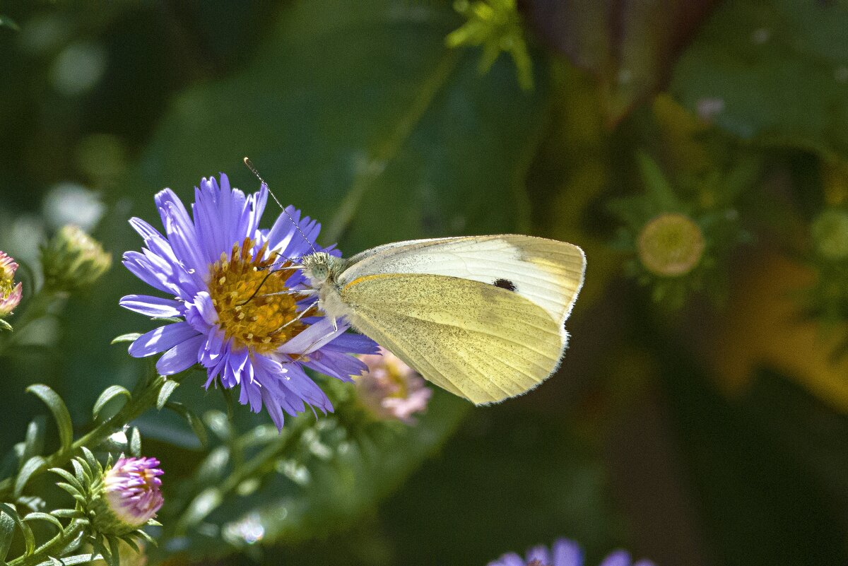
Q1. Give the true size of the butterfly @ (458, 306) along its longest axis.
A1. 2.9 cm

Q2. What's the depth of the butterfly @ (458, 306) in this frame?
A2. 14.9 cm

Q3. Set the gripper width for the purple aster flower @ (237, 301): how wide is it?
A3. 2.7 cm

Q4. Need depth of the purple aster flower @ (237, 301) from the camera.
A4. 13.5 cm

